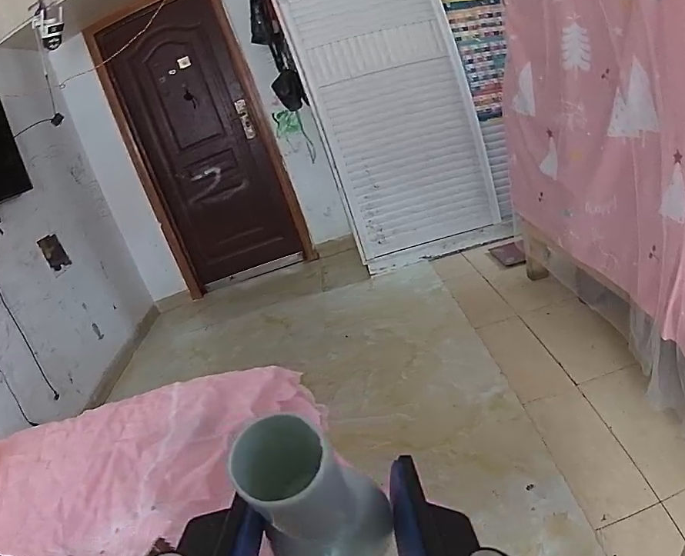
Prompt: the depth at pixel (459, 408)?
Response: Depth: 1.38 meters.

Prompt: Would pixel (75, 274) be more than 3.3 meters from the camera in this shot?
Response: No.

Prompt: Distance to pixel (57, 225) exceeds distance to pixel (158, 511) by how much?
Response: Roughly 1.99 meters farther from the camera.

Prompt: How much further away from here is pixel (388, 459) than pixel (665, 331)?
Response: Looks like 0.29 meters.

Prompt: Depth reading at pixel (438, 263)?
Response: It's 2.44 meters away.

